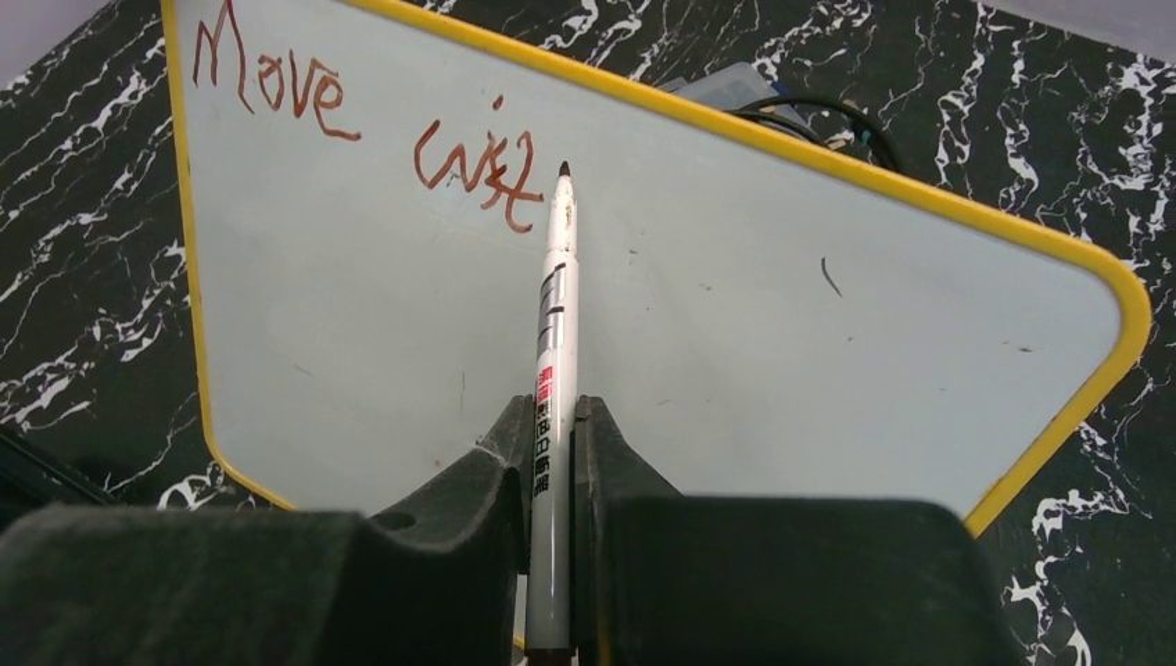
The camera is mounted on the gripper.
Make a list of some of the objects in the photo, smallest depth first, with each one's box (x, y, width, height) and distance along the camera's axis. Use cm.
whiteboard with yellow border: [164, 0, 986, 531]; 23.1 cm
black cable: [738, 94, 165, 79]; 42.3 cm

